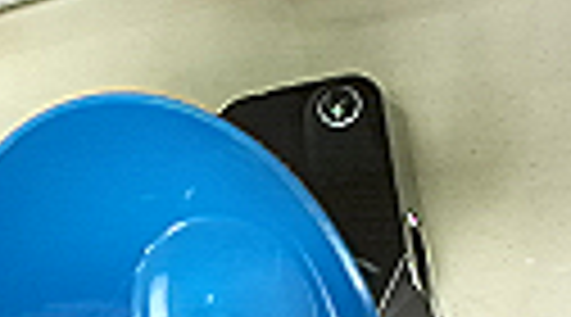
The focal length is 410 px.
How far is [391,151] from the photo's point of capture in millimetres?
613

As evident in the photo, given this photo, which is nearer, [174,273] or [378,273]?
[174,273]

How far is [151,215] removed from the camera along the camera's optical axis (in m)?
0.18

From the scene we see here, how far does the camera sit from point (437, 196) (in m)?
0.74

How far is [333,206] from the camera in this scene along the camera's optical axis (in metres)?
0.58

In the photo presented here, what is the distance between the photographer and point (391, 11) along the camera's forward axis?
2.859 ft

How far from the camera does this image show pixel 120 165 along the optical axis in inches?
6.78

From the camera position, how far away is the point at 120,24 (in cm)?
114.4

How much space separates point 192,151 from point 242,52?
849 millimetres

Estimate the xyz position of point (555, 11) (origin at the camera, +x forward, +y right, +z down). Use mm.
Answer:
(765, 501, -274)

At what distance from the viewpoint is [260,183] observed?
15.2 centimetres

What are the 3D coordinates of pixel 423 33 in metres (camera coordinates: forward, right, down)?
(0.834, 0.279, -0.251)

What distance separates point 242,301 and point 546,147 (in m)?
0.72

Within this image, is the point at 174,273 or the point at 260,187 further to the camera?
the point at 174,273

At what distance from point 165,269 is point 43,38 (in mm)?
1317

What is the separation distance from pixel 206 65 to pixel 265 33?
0.16m

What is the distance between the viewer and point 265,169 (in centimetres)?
14.5

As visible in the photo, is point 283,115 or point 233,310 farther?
point 283,115

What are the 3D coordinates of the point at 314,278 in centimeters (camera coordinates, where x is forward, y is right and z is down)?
(15.3, 1.1, 4.6)

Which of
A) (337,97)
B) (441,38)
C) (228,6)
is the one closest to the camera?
(337,97)

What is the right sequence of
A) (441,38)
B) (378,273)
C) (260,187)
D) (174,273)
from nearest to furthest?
(260,187) → (174,273) → (378,273) → (441,38)

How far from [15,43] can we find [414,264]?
4.394 feet

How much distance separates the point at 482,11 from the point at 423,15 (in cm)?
11.0
